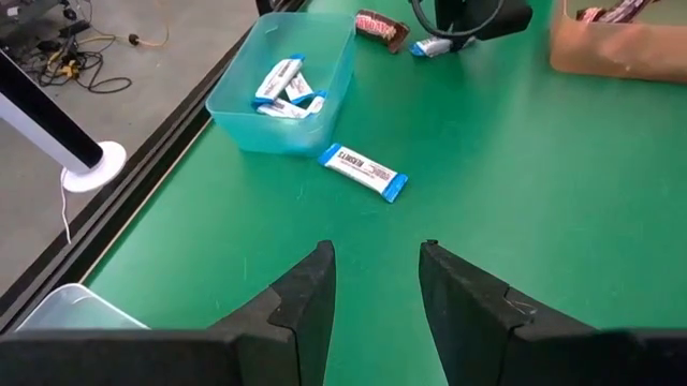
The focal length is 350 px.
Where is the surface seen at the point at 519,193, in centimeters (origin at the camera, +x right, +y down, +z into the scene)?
(16.5, -0.3, 33.2)

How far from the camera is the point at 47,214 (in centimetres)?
151.7

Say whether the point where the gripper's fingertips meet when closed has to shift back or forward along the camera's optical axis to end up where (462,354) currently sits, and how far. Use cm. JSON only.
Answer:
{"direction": "back", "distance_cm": 3.4}

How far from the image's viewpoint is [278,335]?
54 mm

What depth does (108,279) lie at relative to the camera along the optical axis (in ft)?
1.087

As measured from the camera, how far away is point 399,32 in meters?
0.465

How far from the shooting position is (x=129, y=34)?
7.691 feet

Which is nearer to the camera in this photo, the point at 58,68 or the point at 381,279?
the point at 381,279

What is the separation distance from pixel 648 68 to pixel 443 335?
1.514 ft

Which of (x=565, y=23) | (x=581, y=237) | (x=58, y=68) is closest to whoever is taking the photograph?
(x=581, y=237)

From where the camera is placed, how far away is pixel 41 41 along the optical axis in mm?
2379

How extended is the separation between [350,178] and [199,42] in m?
2.246

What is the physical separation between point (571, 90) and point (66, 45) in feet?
9.903

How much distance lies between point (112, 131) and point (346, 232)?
194.6cm

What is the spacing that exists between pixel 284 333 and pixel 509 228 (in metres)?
0.301

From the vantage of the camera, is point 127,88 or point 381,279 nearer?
point 381,279

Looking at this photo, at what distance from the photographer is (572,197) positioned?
32.2cm

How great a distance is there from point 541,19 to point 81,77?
256.9 centimetres

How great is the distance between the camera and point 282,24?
17.73 inches

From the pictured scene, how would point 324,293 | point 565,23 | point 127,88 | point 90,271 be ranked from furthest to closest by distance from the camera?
1. point 127,88
2. point 565,23
3. point 90,271
4. point 324,293

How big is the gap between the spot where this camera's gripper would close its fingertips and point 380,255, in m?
0.208

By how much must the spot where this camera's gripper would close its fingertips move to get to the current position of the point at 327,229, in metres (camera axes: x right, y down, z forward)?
(-0.028, 0.013, 0.225)

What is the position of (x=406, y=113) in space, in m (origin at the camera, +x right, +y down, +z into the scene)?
(0.070, -0.098, 0.408)

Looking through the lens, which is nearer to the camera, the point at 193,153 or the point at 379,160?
the point at 379,160

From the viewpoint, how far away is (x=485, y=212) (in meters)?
0.324

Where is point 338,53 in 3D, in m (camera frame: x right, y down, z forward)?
(-0.010, -0.188, 0.455)

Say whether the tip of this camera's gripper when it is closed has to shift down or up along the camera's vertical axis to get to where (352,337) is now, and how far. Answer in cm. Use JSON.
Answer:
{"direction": "down", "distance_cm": 9.4}
